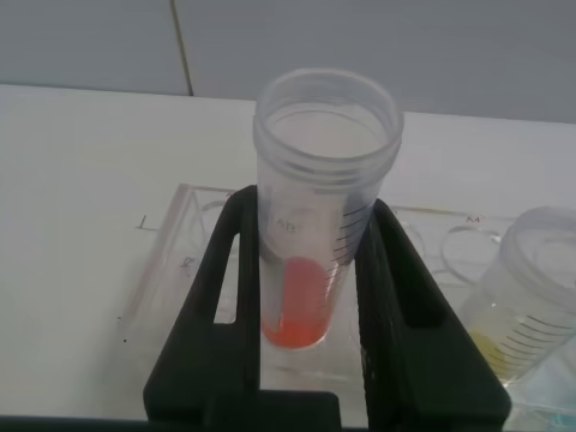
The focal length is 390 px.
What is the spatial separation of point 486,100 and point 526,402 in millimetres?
235

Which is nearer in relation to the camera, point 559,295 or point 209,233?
point 559,295

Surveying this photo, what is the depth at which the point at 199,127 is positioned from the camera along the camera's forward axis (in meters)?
0.33

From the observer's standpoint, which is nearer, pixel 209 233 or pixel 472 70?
pixel 209 233

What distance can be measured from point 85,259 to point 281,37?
0.710 ft

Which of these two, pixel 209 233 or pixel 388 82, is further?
pixel 388 82

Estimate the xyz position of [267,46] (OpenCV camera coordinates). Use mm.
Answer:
(-17, -135, 310)

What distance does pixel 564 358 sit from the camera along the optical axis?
0.20 m

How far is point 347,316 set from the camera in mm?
216

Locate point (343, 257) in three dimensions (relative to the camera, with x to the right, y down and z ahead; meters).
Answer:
(0.016, 0.012, 0.113)

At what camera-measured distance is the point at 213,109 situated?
34.4cm

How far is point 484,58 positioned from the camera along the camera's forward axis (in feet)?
0.98

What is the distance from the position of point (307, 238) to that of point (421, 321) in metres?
0.04

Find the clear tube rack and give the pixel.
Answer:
(174, 258)

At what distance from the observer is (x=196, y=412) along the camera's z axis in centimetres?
6.4

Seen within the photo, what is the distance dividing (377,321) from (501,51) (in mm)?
288

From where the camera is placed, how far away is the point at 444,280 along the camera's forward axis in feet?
0.79

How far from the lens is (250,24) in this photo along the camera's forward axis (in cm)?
29.9
